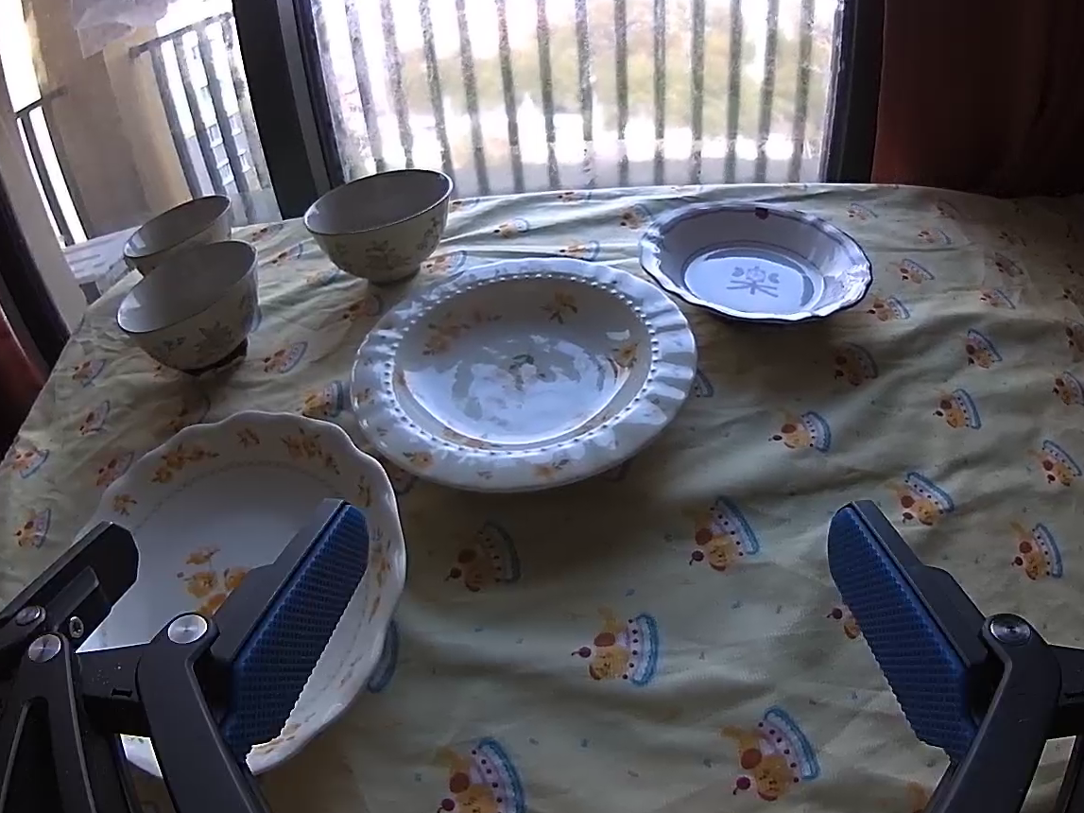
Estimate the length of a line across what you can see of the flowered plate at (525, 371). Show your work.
True size ≈ 19.8 cm
Edges: (352, 388), (693, 360)
Apparent size = √((693 − 352)² + (388 − 360)²) = 342 px
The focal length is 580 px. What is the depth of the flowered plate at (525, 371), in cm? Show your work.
Distance from the camera = focal length × true size ÷ apparent size = 580 × 19.8 ÷ 342 = 33.6 cm
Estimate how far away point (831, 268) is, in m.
0.433
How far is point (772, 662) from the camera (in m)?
0.216
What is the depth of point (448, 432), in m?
0.313
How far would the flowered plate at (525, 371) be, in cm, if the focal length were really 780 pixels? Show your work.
Distance from the camera = focal length × true size ÷ apparent size = 780 × 19.8 ÷ 342 = 45.2 cm
